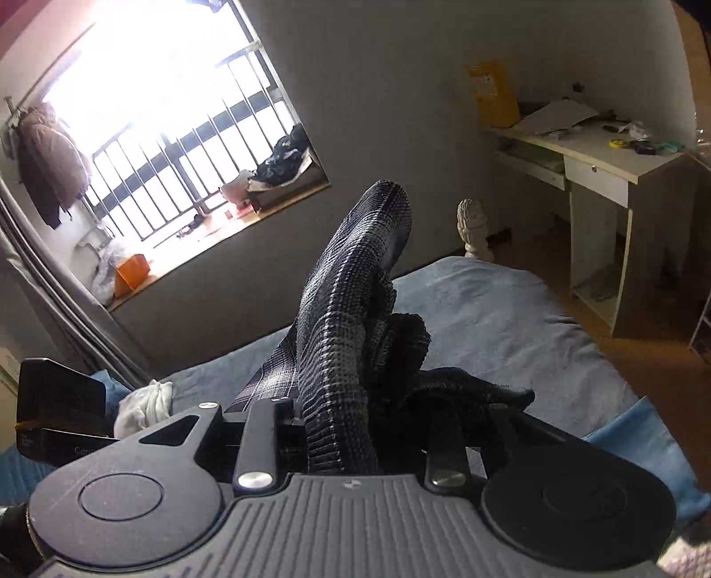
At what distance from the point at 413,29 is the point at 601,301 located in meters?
1.376

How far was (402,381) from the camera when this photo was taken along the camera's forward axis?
0.097 meters

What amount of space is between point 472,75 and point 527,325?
1.074 meters

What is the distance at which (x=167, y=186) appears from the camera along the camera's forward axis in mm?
1829

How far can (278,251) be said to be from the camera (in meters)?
1.480

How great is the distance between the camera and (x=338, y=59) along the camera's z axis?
104.2 centimetres

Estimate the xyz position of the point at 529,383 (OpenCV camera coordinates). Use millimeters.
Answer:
(321, 139, 522)

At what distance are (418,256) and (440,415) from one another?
1.587m

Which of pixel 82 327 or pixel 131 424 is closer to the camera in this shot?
pixel 131 424

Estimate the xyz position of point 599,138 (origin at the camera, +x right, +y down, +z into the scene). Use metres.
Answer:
(0.782, -0.532, 0.710)

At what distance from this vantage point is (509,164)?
4.000ft

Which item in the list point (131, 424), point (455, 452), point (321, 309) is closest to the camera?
point (455, 452)

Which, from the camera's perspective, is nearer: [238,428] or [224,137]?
[238,428]

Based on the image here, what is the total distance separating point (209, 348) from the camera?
1715mm

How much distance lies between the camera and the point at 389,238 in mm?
98

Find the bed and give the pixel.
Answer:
(489, 307)

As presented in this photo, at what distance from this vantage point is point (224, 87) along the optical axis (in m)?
1.573

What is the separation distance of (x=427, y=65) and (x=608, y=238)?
1062 millimetres
